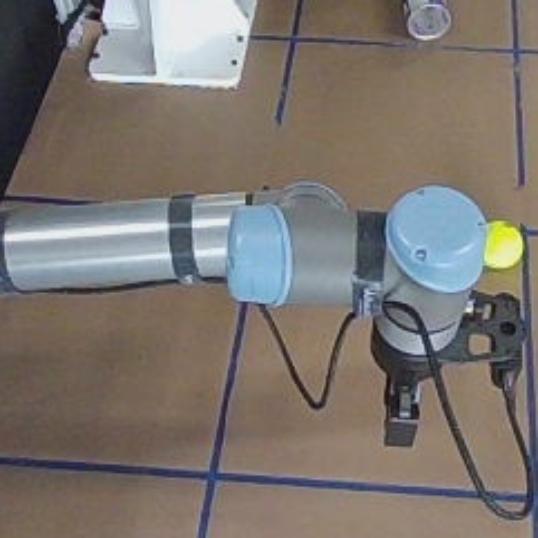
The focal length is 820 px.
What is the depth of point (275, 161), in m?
1.316
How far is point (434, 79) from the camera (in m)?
1.420
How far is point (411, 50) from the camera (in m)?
1.462
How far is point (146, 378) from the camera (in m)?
1.097
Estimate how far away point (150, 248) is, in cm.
72.7
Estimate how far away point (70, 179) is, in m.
1.293
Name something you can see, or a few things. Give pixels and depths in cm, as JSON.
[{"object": "clear tennis ball can", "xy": [429, 14], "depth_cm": 149.6}, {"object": "white pedestal column", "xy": [166, 18], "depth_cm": 136.9}]
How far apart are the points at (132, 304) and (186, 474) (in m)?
0.268
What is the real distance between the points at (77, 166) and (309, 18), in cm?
50.1
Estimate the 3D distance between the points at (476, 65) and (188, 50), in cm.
50.4
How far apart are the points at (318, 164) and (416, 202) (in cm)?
71.8
